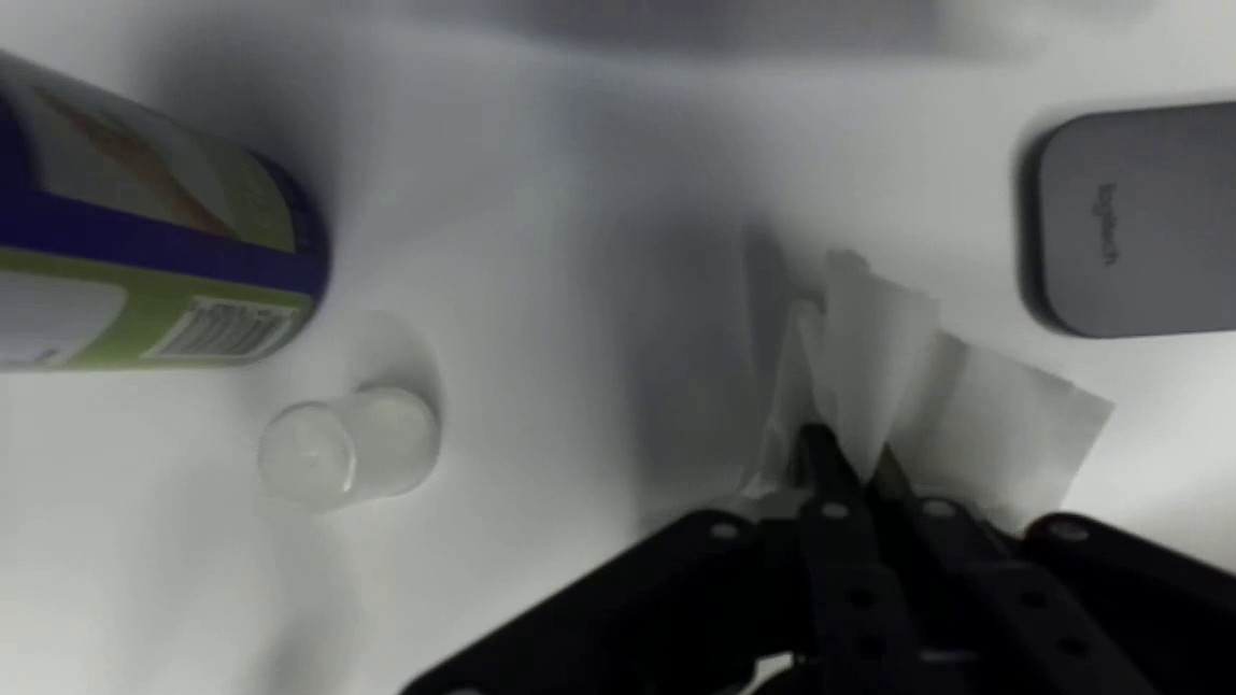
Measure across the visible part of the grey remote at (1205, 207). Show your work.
True size ~ 4.6 cm
Endpoints: (1198, 105), (1214, 330)
Apparent size = sqrt((1214 - 1198)**2 + (330 - 105)**2) = 226 px
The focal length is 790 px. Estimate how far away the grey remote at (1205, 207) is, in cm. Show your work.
Distance = focal length * true size / apparent size = 790 * 4.6 / 226 = 16.1 cm
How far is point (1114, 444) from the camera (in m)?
0.172
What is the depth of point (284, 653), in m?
0.189
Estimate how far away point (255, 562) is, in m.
0.188
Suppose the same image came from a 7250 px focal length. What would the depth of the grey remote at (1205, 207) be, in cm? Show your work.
Distance = focal length * true size / apparent size = 7250 * 4.6 / 226 = 147.6 cm
